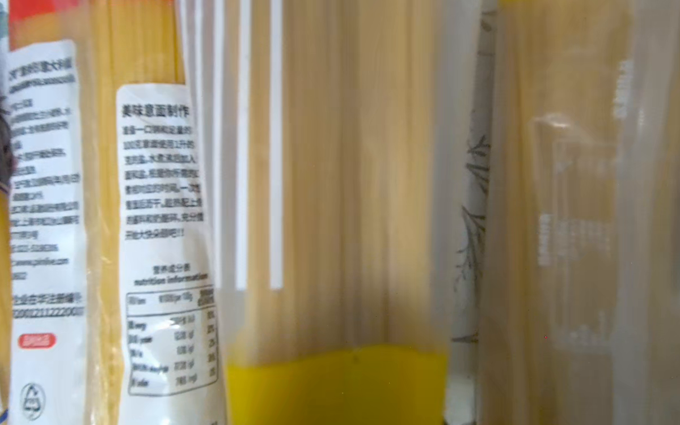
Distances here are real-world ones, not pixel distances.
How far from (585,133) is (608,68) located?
0.018 m

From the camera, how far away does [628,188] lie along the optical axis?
10.6cm

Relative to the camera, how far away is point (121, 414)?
12.4 cm

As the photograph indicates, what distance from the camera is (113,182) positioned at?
12.6 cm

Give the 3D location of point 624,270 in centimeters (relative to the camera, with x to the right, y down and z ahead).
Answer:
(7.9, 1.5, 10.8)

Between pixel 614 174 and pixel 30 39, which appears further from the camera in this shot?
pixel 30 39

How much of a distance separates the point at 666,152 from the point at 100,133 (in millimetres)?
172

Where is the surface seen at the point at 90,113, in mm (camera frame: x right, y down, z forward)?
(-84, -32, 127)

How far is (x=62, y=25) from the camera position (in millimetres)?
126

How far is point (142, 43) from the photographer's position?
125 millimetres

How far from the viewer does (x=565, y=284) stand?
11.1cm

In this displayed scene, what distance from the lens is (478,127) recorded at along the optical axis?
0.459 feet

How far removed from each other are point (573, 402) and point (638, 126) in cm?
7.5

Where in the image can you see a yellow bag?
(335,177)

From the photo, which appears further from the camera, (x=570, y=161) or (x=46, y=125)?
(x=46, y=125)

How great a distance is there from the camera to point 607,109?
0.345 ft

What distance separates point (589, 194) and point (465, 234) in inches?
1.69

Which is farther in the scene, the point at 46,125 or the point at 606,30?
the point at 46,125
